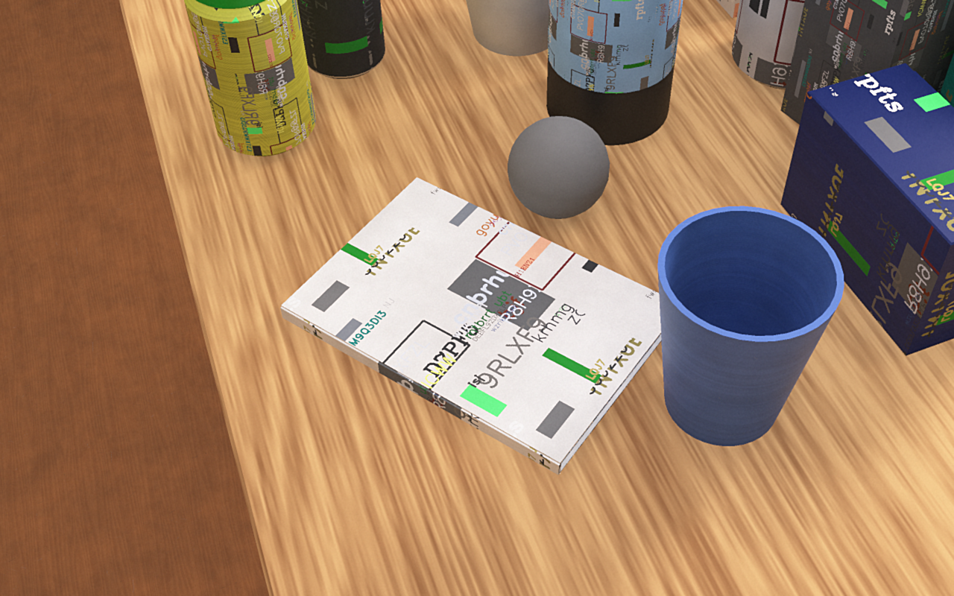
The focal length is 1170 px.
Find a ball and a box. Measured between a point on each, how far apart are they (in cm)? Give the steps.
Ball: pixel (558, 167), depth ≈ 62.2 cm
Box: pixel (882, 197), depth ≈ 57.0 cm
Gap across the image ≈ 15.6 cm
Depth gap = 62.2 - 57.0 = 5.2 cm
Straight-line distance = √(gap across the image² + depth gap²) = √(15.6² + 5.2²) = 16.4 cm
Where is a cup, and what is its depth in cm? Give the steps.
Location: (741, 295)
Edge pixels: (672, 418), (783, 214)
Span in the image = √((783 - 672)² + (418 - 214)²) = 232 px
Physical span ≈ 11.1 cm
Depth = focal length × physical span / span in the image = 1170 × 11.1 / 232 = 56.0 cm
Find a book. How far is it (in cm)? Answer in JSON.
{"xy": [484, 320], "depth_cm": 60.4}
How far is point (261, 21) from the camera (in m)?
0.630
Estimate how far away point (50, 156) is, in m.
2.081
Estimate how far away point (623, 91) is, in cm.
67.3
